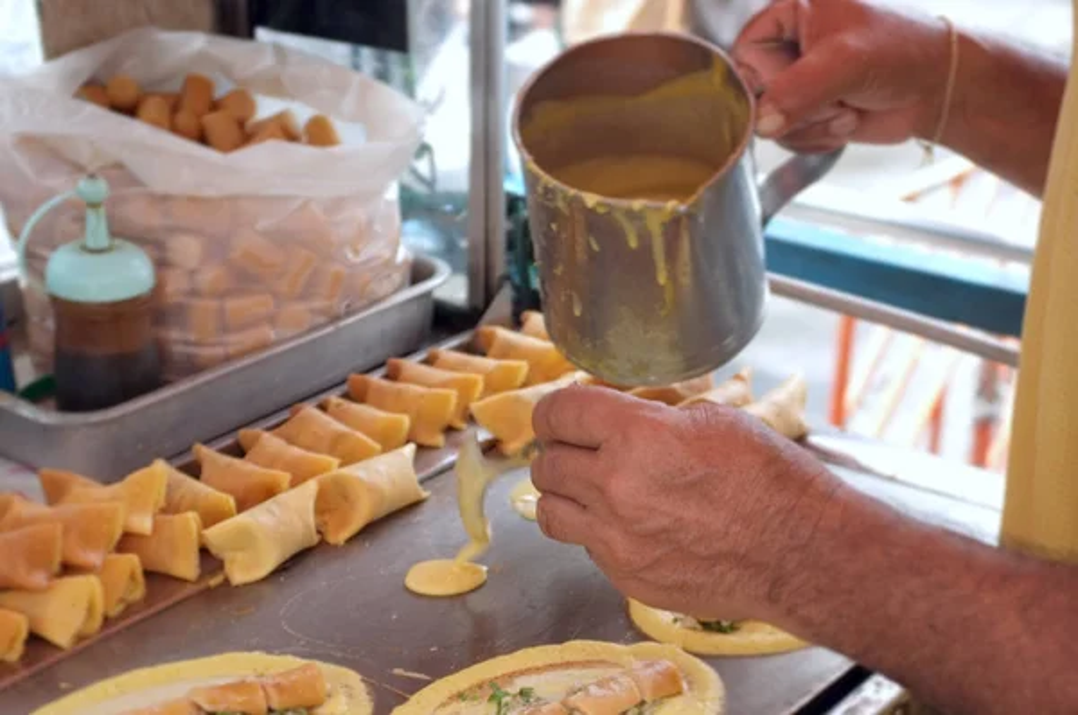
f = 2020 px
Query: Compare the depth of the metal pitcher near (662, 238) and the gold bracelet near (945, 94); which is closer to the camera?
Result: metal pitcher
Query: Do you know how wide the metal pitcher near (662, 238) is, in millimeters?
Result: 113
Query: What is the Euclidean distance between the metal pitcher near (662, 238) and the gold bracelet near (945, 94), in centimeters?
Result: 20.9
